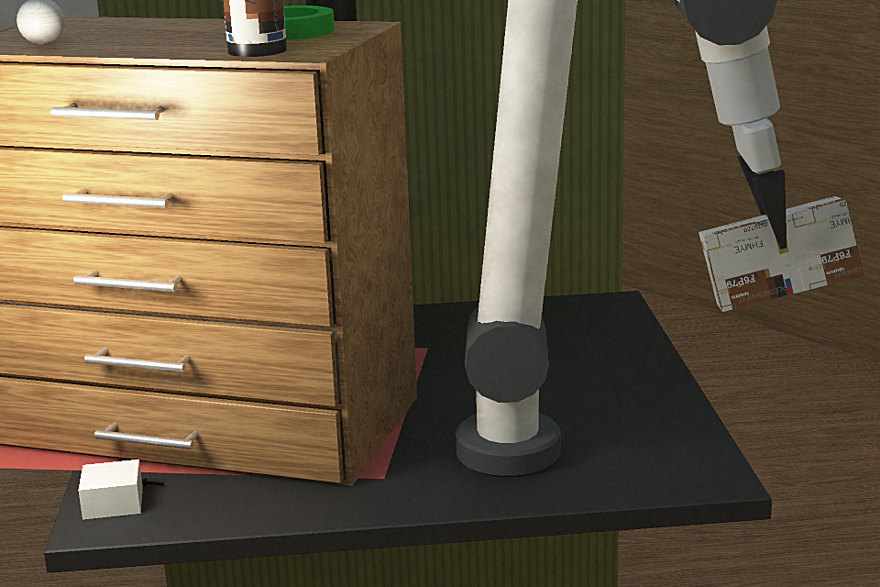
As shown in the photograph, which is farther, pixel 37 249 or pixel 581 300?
pixel 581 300

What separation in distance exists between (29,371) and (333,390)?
0.419 metres

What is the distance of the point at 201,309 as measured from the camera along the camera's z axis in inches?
65.99

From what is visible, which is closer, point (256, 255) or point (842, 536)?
point (256, 255)

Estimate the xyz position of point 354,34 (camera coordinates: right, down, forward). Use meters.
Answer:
(-0.105, -0.317, 1.699)

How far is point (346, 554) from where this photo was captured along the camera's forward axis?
2662mm

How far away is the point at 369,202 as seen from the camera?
5.591 feet

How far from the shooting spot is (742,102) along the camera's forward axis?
5.177 feet

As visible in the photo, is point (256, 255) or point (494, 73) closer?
point (256, 255)

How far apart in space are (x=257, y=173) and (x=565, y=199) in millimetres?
963

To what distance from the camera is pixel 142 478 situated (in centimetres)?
175.4

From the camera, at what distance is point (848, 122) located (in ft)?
13.309

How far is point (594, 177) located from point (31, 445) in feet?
3.592

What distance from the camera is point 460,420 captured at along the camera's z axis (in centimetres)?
188.0

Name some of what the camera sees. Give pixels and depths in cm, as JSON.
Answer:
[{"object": "box", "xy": [775, 270], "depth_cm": 165.0}]

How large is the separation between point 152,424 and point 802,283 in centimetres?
82.2

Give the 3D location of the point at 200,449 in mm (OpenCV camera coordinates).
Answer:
(-302, 197, 1749)

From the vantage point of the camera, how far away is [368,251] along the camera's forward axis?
5.612 ft
